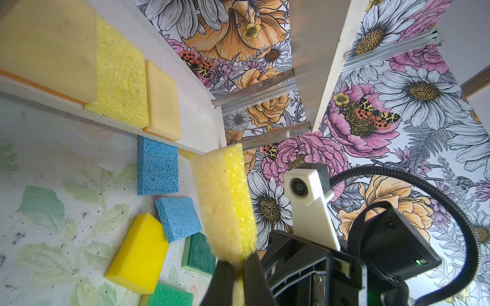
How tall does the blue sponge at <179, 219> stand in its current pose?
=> It stands 4.2 centimetres high.
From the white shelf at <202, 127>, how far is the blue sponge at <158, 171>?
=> The distance is about 17.2 centimetres.
